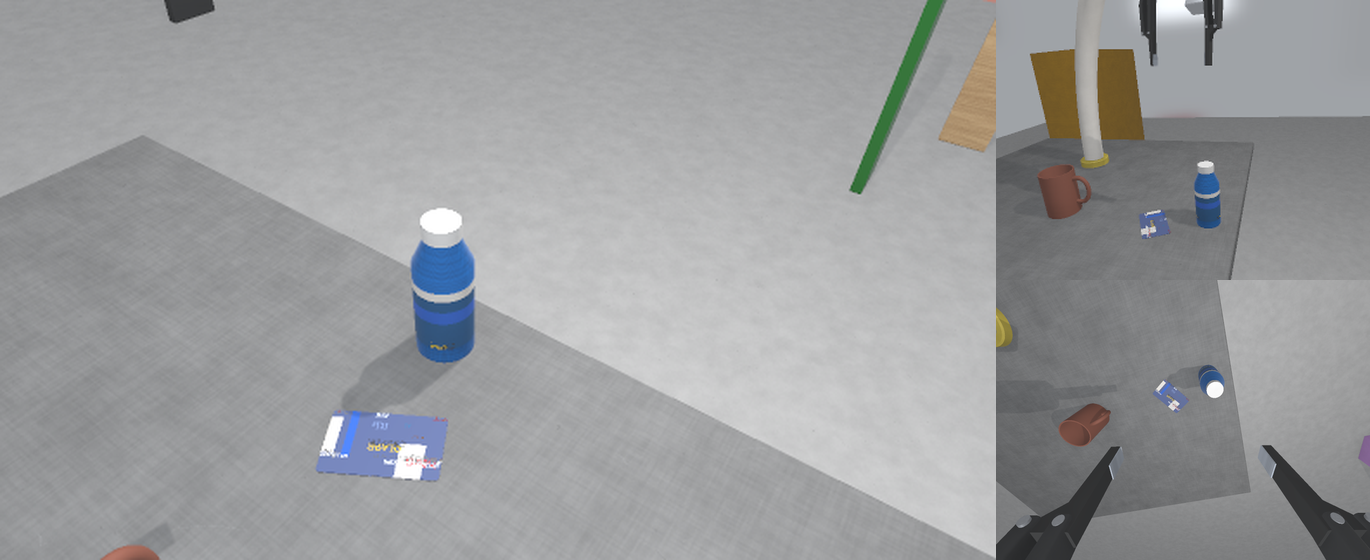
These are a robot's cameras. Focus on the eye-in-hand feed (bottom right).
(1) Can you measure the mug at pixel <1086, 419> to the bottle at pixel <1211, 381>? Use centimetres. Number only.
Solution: 30.2
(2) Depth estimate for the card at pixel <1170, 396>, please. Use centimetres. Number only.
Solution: 41.6
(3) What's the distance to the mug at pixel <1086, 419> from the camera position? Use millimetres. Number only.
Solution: 369
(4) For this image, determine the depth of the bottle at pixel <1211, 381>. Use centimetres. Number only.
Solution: 28.2
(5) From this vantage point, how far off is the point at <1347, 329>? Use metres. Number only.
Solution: 1.037
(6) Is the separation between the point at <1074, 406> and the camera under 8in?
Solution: nope
